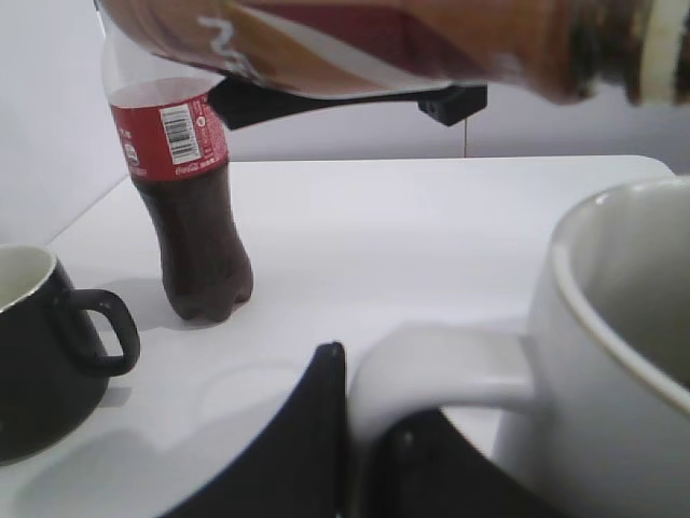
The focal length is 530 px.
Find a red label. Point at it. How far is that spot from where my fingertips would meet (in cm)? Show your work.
Where the fingertips would meet: pixel (357, 397), depth ≈ 12.0 cm
Red label: pixel (174, 140), depth ≈ 30.4 cm
Ahead = object depth − fingertip depth = 30.4 − 12.0 = 18.4 cm
Right of the fingertips ≈ -10.0 cm
Down from the fingertips ≈ -9.2 cm
Distance = √(ahead² + right² + down²) = √(18.4² + (-10.0)² + (-9.2)²) = 22.9 cm
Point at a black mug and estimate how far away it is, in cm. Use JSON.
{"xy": [56, 364], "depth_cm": 28.2}
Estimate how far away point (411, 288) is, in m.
0.389
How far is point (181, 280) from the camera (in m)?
0.357
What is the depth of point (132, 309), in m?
0.393
